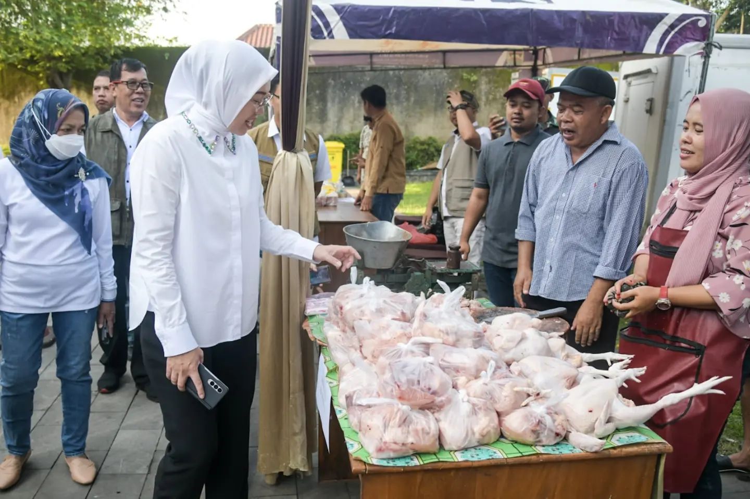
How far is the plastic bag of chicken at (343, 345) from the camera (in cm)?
200.8
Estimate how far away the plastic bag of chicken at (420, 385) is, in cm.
156.1
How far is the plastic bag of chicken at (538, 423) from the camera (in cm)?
150.8
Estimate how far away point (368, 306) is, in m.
2.20
